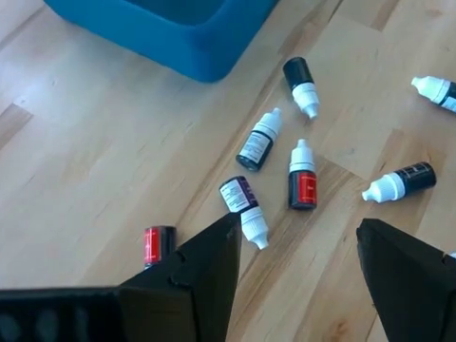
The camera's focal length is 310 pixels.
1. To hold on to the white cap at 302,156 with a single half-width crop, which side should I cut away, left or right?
left
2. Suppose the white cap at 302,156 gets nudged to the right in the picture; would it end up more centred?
no
